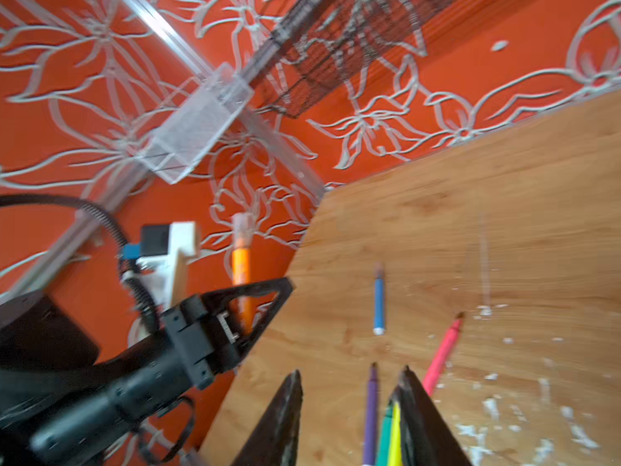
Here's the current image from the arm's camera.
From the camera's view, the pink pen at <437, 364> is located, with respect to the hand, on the right.
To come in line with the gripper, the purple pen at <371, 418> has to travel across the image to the left.
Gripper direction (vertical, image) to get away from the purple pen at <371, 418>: up.
